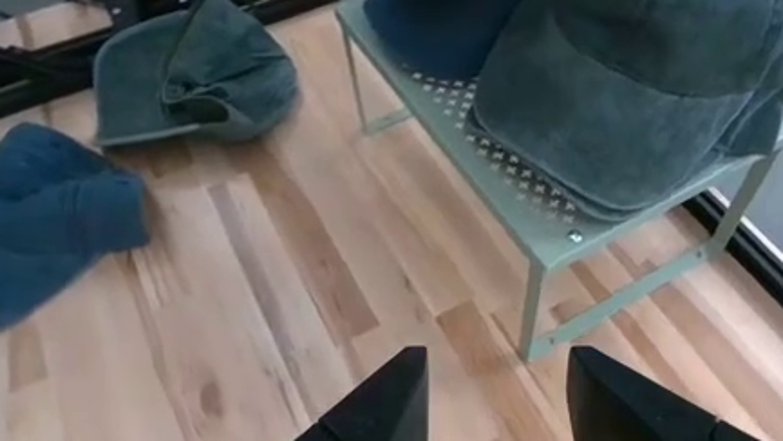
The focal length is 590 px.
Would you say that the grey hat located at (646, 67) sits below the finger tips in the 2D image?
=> No.
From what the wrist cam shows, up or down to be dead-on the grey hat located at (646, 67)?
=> Up.
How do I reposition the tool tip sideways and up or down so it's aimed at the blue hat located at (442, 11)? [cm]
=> The move is 1.9 cm to the left and 8.2 cm up.
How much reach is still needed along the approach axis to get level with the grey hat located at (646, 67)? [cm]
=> Estimated 27.2 cm.
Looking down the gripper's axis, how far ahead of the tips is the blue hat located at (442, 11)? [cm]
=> The blue hat located at (442, 11): 39.4 cm.
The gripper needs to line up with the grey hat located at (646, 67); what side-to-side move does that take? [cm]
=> 10.5 cm to the right, roughly.
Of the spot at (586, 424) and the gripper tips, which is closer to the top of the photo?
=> The gripper tips are closer to the top edge than the spot at (586, 424).
